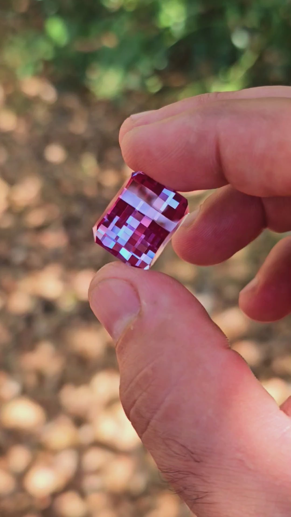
Depth estimate for the faceted gemstone seen at column 139, row 220, please. Answer in cm. Answer: Roughly 15.0 cm
I'd like the distance from the camera to the spot at pixel column 205, row 126. Answer in cm. Answer: Roughly 16.4 cm
Looking at this photo, what's the depth of the spot at pixel column 151, row 418, in cm? Answer: Roughly 14.5 cm
Can you tell how far the spot at pixel column 162, row 284 is from the camera, in cm? Answer: Roughly 15.0 cm
How far back from the lens is the spot at pixel column 185, row 365, in cm? Answer: Roughly 14.3 cm
